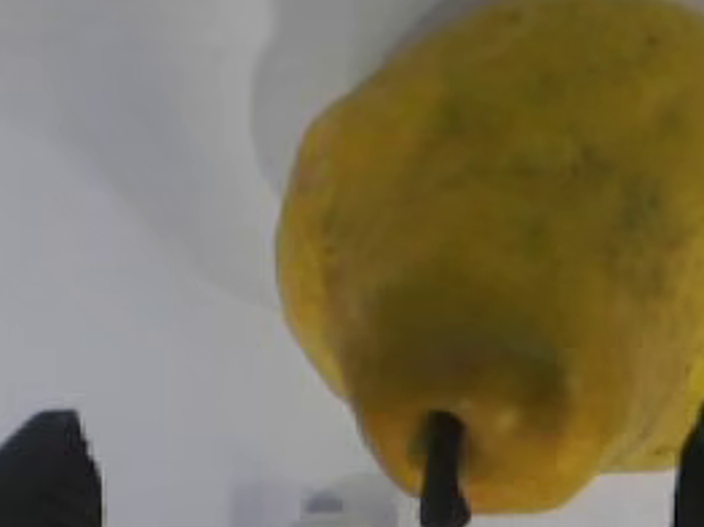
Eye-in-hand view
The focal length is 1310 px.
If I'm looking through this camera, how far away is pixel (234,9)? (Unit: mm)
around 207 mm

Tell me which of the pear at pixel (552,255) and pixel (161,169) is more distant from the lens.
pixel (161,169)

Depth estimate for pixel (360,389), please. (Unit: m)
around 0.141 m

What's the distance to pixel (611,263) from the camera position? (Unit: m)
around 0.148 m

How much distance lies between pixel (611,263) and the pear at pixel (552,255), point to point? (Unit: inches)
around 0.3 in

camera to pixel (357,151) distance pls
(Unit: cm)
around 17.5 cm

